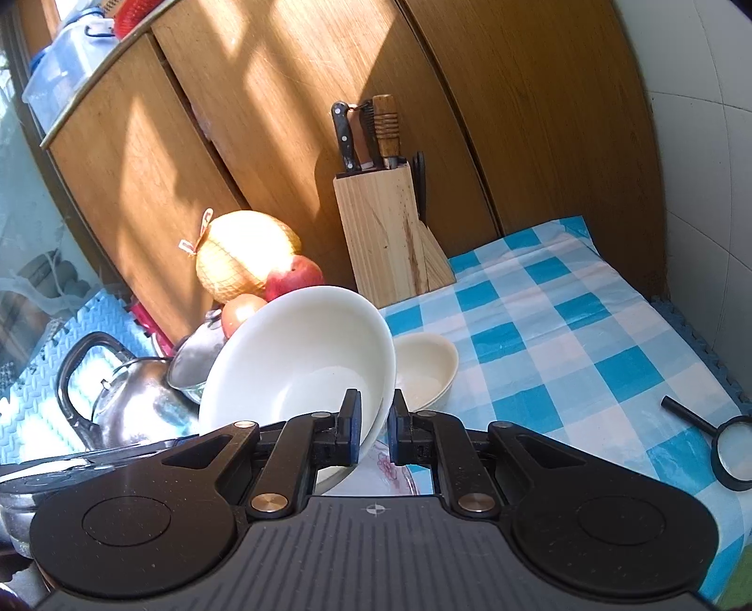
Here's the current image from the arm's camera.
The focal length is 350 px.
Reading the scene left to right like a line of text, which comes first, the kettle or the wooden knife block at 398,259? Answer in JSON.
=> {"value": "the kettle"}
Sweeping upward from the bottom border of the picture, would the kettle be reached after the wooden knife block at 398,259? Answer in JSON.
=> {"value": "no"}
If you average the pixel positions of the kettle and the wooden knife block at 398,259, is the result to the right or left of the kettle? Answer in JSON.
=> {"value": "right"}
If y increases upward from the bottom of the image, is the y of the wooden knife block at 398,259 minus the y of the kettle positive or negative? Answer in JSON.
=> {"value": "positive"}
